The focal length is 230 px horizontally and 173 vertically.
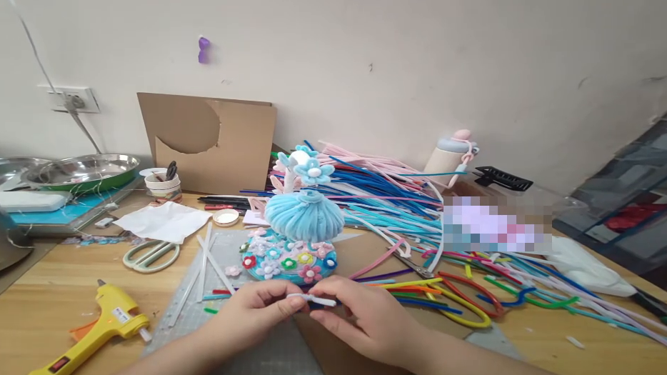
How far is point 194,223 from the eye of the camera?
41.8 centimetres

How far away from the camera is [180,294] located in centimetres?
28.4

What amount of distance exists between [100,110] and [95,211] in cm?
34.0

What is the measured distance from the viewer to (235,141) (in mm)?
506

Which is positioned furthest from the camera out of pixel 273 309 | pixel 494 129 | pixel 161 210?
pixel 494 129

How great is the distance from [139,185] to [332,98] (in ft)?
1.871

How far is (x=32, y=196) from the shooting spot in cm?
32.2

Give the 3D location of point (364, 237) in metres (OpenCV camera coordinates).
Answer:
(0.057, 0.135, 0.482)

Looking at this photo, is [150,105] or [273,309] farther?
[150,105]

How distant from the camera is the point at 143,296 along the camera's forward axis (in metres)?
0.272

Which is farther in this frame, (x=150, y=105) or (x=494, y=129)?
(x=494, y=129)

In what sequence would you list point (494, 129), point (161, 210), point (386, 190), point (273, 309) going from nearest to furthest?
point (273, 309) < point (161, 210) < point (386, 190) < point (494, 129)

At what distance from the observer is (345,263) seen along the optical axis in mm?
403

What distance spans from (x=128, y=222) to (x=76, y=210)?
104 millimetres

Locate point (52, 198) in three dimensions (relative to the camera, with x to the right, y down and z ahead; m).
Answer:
(-0.547, 0.027, 0.333)

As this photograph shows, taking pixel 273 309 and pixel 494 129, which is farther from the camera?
pixel 494 129

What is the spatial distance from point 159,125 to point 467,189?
2.671 feet

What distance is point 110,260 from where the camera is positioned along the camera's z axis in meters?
0.312

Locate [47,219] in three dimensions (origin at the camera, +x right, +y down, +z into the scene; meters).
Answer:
(-0.514, 0.076, 0.304)

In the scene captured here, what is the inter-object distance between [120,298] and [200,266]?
113 millimetres

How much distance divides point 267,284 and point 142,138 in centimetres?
57.0

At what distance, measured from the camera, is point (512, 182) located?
2.101ft

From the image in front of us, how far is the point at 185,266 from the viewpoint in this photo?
0.343m
